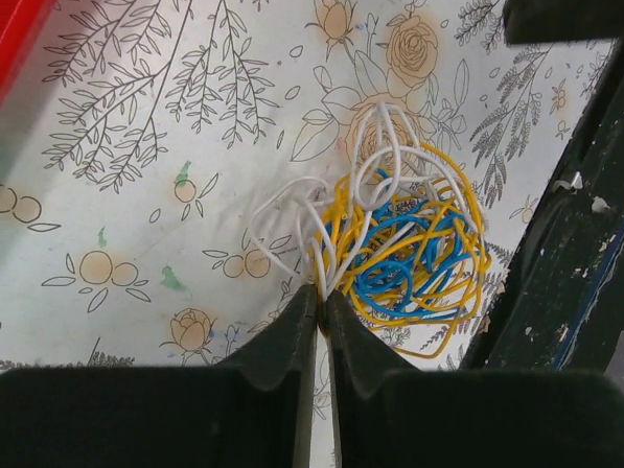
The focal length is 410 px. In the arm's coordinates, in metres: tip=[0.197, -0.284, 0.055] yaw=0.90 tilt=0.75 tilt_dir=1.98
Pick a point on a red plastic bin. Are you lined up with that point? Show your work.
Red plastic bin: pixel (24, 12)
Where the gripper would land if lowered straight down: (322, 297)
Gap right in the picture ≈ -0.080 m
Gap up in the picture ≈ 0.085 m
Picture right, in the arm's axes = (cos(yaw), sin(yaw)) = (cos(0.90), sin(0.90)) = (0.622, 0.783)
Picture up, in the arm's axes = (-sin(yaw), cos(yaw)) = (-0.783, 0.622)
Move = gap right × picture right + gap up × picture up = -0.080 × (0.622, 0.783) + 0.085 × (-0.783, 0.622) = (-0.116, -0.010) m
Target = tip + move = (0.197, -0.284) + (-0.116, -0.010) = (0.081, -0.294) m
Length of the move = √((-0.116)² + (-0.010)²) = 0.116 m
Lined up (within 0.02 m)? 0.116 ≥ 0.02, so no
